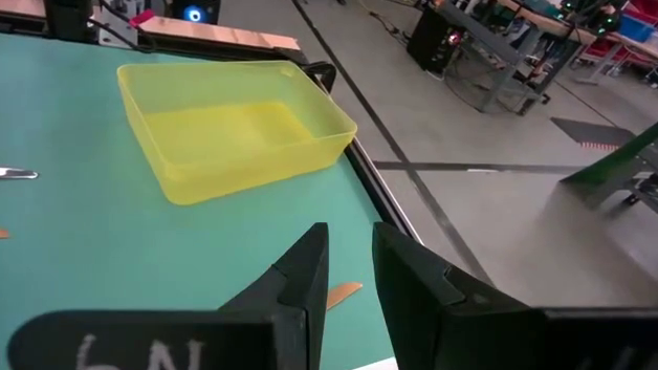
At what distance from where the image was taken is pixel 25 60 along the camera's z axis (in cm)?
43.9

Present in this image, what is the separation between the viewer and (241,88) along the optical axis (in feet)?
1.670

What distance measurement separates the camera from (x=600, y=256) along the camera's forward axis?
205.8cm

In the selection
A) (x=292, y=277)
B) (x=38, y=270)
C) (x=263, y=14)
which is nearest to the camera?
(x=292, y=277)

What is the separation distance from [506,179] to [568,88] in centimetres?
306.2

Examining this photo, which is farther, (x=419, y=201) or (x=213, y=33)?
(x=419, y=201)

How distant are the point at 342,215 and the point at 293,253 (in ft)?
1.147

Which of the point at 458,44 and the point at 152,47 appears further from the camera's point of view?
the point at 458,44

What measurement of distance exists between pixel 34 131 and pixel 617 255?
2.790 m

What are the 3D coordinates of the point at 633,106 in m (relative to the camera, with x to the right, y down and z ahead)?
(4.203, -1.083, 4.704)

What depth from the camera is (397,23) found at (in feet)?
14.004

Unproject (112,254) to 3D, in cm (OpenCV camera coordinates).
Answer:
(-19.5, 6.2, 30.5)

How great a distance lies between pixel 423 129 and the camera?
250.5cm

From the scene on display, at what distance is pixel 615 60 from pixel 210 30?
6.278 m

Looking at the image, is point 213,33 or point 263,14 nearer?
point 213,33

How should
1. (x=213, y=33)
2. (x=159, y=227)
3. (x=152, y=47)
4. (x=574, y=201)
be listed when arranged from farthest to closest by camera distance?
(x=574, y=201), (x=213, y=33), (x=152, y=47), (x=159, y=227)

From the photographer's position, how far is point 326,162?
0.473m

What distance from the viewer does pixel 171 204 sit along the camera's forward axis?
36.0cm

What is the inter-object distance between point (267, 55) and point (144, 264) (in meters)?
0.488

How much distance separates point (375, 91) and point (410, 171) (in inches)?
36.09

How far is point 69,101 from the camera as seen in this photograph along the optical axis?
1.356ft

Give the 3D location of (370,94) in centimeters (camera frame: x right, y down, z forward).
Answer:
(32.1, -69.9, 265.0)

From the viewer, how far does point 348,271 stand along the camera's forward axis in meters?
0.374
